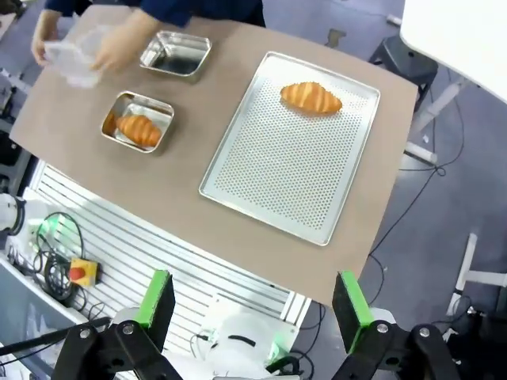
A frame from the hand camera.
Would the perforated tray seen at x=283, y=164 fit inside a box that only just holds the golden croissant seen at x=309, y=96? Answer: no
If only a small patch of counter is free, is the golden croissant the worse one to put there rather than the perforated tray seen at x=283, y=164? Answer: no
